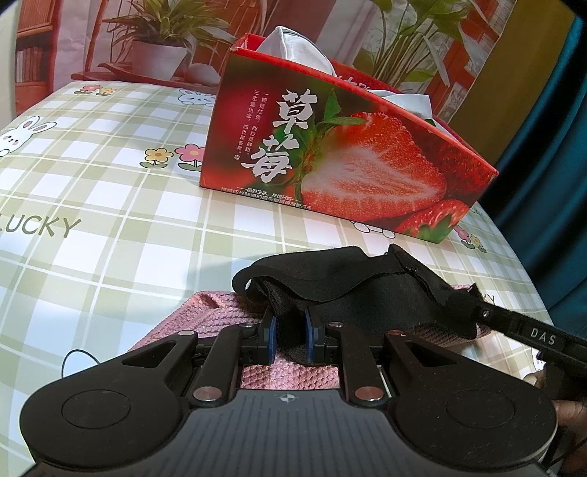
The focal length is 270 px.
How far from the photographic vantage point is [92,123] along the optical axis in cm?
24.5

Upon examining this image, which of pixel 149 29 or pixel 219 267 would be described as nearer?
pixel 219 267

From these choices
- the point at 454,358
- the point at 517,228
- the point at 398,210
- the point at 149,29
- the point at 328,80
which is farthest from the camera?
the point at 517,228

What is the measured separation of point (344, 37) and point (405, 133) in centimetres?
40.4

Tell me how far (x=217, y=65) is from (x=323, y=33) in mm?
232

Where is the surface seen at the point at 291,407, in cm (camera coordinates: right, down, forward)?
(0.1, 3.7, 5.5)

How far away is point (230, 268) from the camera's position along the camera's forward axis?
188 mm

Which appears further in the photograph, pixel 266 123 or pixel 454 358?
pixel 266 123

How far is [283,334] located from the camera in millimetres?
135

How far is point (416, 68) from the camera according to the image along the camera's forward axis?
46.7cm

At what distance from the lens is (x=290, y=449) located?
42 mm

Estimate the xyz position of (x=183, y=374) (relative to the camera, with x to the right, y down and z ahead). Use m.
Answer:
(-0.032, 0.039, 0.073)

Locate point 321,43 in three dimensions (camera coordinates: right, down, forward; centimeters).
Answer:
(6.6, -41.3, 44.7)

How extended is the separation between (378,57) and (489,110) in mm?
362

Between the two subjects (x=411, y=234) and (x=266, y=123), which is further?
(x=411, y=234)

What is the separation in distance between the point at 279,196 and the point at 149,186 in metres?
0.118

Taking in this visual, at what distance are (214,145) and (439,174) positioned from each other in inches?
8.35

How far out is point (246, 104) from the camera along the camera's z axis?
180 millimetres

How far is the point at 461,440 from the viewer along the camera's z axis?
0.037m

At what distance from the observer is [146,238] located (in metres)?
0.177

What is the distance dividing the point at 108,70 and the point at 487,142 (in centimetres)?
102.1

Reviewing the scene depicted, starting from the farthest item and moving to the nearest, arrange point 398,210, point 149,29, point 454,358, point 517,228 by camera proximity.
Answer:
point 517,228
point 149,29
point 398,210
point 454,358

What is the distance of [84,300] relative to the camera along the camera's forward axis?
0.129 meters
